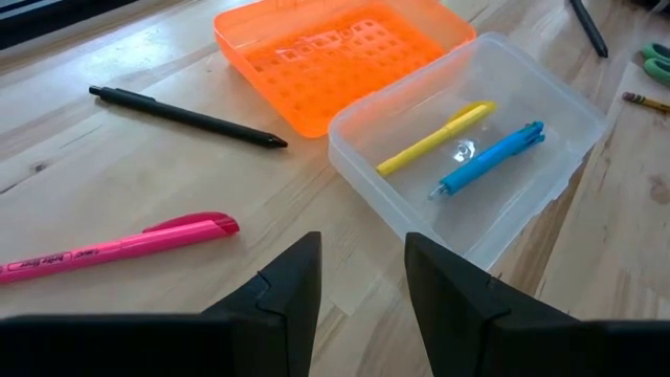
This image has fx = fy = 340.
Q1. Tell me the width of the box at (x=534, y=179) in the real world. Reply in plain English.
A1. The true width of the box at (x=534, y=179) is 14.7cm.

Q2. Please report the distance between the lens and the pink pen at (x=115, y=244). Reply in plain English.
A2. The pink pen at (x=115, y=244) appears at a camera distance of 18.4cm.

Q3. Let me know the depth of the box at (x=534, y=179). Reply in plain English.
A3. From the lens, the box at (x=534, y=179) is about 28.0cm away.

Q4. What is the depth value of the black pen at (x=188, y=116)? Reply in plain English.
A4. The camera sees the black pen at (x=188, y=116) at a depth of 24.2cm.

